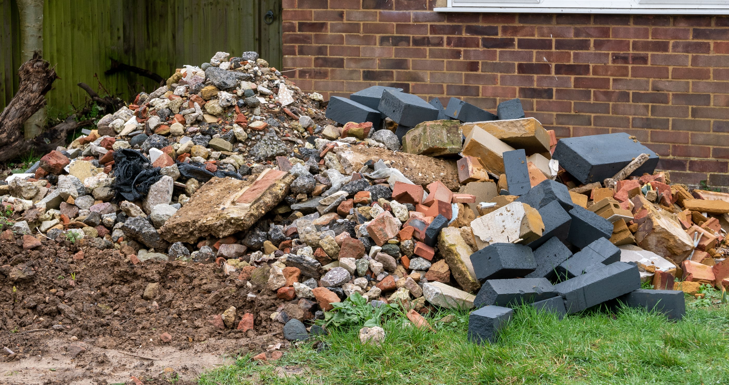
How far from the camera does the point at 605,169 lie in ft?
15.2

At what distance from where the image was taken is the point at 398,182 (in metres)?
4.08

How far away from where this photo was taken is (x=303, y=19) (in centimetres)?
631

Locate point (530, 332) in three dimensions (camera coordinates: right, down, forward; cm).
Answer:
(84, 71, 287)

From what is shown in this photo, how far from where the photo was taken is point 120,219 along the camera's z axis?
13.3 ft

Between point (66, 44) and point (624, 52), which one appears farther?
point (66, 44)

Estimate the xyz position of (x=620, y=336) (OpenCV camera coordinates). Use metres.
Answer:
(1.26, 0.71, 2.79)

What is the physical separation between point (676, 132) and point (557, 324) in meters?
4.02

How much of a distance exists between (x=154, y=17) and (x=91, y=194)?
4.83 meters

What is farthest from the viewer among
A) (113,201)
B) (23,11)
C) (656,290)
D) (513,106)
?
(23,11)

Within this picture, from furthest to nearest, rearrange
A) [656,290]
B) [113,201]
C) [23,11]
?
[23,11], [113,201], [656,290]

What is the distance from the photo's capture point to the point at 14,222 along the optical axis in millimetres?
3904

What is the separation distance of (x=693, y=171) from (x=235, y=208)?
485 centimetres

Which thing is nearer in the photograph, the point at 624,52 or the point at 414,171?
the point at 414,171

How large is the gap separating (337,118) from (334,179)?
1.34 m

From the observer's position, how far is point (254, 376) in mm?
2678

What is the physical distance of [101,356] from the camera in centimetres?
280

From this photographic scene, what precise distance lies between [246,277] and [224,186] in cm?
92

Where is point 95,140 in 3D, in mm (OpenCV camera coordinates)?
(-2430, -469, 5129)

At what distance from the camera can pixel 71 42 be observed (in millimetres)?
7750

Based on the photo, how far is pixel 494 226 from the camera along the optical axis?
11.3ft

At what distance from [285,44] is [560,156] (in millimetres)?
3281

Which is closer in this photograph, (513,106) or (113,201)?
(113,201)
